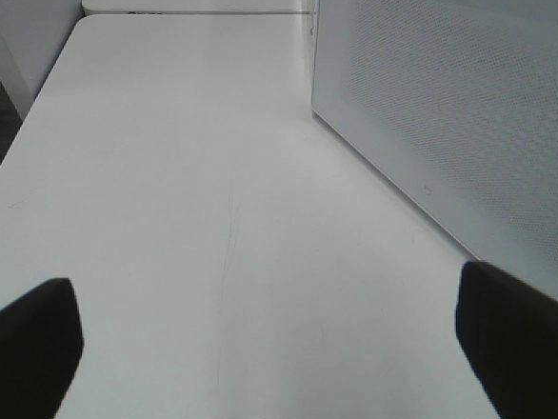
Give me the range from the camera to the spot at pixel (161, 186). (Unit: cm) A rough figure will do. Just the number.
50
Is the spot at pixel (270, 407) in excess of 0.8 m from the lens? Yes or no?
No
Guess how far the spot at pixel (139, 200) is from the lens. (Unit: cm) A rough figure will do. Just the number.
49
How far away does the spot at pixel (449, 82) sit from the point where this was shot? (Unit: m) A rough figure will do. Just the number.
0.37
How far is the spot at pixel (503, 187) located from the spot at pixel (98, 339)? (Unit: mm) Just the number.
341
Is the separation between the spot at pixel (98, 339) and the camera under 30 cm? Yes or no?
No
